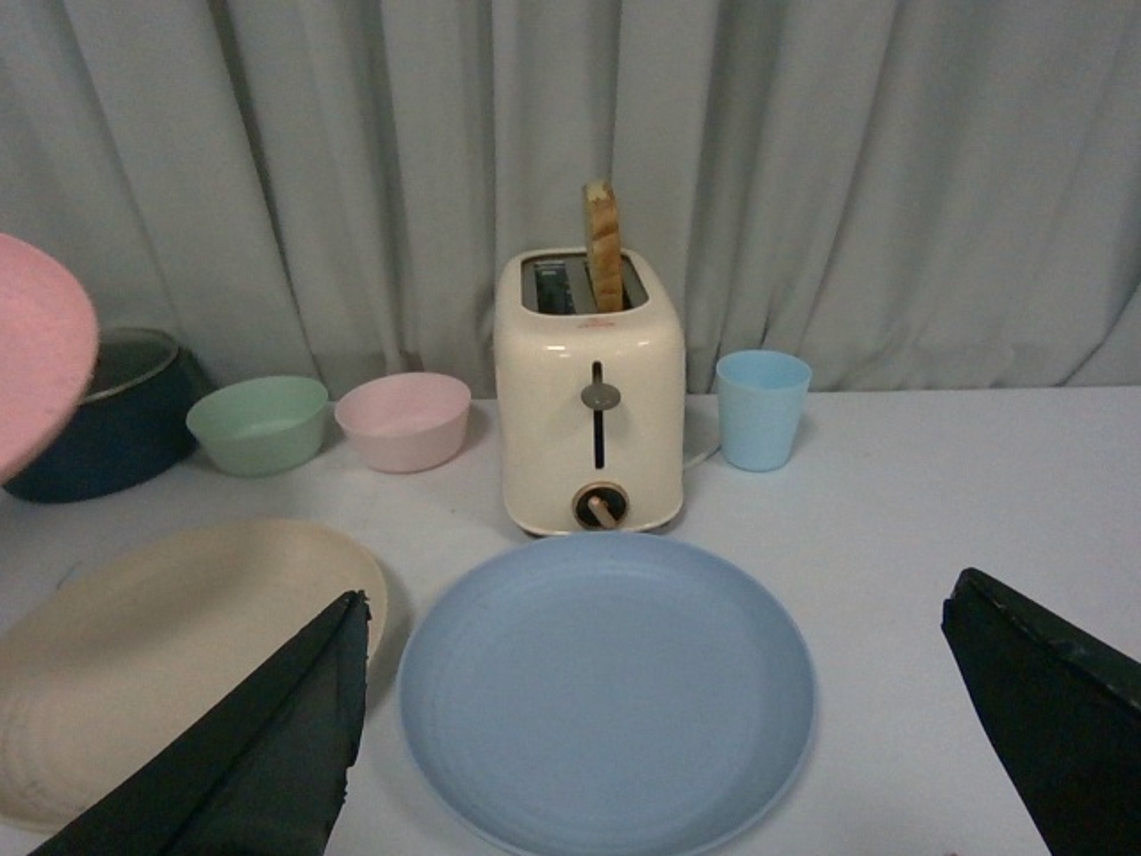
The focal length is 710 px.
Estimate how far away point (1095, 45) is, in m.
0.525
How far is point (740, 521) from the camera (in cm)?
53.2
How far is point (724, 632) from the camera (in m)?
0.425
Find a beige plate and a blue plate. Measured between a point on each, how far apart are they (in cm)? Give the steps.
Beige plate: pixel (161, 651), depth ≈ 42.6 cm
Blue plate: pixel (608, 685), depth ≈ 39.7 cm
Offset across the image ≈ 26.9 cm
Depth offset = 42.6 - 39.7 = 2.9 cm
Total distance = sqrt(offset across the image^2 + depth offset^2) = sqrt(26.9^2 + 2.9^2) = 27.1 cm
